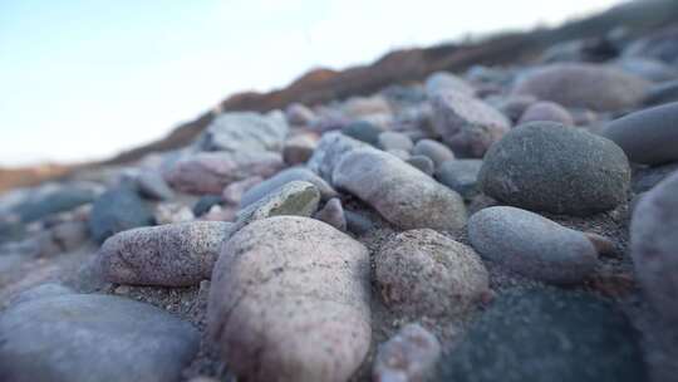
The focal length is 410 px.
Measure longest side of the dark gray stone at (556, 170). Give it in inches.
3.3 inches
